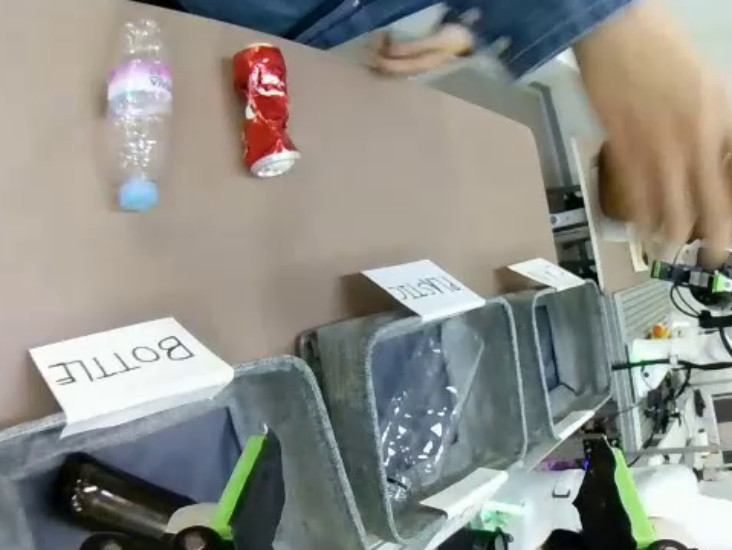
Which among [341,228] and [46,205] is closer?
[46,205]

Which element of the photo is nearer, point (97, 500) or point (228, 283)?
point (97, 500)

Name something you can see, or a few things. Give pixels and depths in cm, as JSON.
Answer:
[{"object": "BOTTLE basket", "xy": [307, 480], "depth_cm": 44.2}]

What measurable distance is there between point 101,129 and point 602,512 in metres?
0.438

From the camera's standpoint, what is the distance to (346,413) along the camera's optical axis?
1.579 feet

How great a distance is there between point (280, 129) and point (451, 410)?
39.8cm

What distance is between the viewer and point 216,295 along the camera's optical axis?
0.461 metres

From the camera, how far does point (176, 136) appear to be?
469 millimetres

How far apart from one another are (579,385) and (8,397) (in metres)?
0.876

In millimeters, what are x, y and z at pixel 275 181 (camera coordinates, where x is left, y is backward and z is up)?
(92, -555, 97)

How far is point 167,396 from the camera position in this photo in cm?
34.8

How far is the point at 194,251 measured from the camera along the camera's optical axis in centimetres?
45.5

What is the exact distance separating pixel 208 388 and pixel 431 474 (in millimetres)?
349

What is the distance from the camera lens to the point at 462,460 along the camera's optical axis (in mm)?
670

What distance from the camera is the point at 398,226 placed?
0.717m

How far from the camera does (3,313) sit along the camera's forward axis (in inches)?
12.30

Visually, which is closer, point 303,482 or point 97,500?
point 97,500

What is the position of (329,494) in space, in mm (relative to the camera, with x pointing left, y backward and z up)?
(32, -431, -180)
